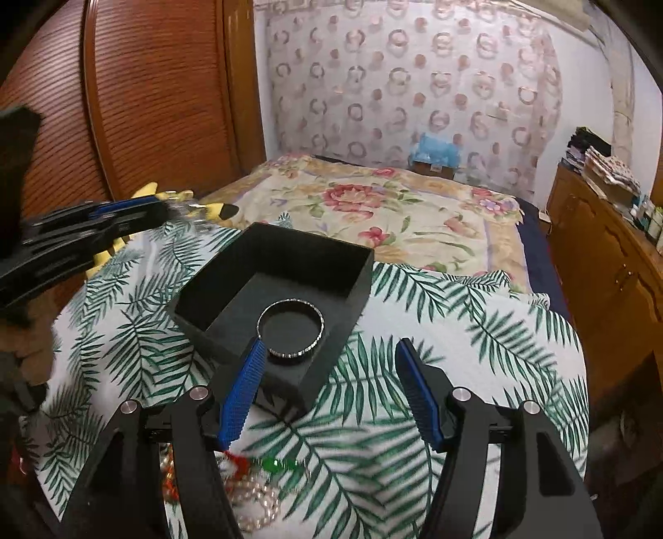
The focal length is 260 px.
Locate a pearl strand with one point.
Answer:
(259, 498)

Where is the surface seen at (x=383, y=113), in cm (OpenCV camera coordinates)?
(40.1, -123.8, 159.0)

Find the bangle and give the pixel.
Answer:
(290, 328)

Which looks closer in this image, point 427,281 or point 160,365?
point 160,365

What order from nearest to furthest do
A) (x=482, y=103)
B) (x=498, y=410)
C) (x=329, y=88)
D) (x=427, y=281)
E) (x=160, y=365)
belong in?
(x=498, y=410)
(x=160, y=365)
(x=427, y=281)
(x=482, y=103)
(x=329, y=88)

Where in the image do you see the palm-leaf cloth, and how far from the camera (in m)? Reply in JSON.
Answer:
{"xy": [414, 332], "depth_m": 0.214}

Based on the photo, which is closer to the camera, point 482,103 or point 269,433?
point 269,433

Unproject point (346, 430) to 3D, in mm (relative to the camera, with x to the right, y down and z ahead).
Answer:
(11, 106, 157)

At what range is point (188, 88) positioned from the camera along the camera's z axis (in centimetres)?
76.7

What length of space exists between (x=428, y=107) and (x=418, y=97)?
0.102m

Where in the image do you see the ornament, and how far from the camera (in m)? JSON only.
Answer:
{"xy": [187, 207], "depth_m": 0.156}

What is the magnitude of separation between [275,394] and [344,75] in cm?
208.7

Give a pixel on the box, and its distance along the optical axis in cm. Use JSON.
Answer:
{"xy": [290, 270], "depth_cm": 25.4}

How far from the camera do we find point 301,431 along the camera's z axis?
158 mm

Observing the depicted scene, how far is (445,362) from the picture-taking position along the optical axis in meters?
0.189

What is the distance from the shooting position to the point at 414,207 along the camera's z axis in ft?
3.159

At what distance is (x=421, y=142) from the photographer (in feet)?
5.321

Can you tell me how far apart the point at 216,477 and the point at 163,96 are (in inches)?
47.80

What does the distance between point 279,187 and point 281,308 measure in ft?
3.312

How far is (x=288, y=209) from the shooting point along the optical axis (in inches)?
38.28

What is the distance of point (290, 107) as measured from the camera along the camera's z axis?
180.2cm

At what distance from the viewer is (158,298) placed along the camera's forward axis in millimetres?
257
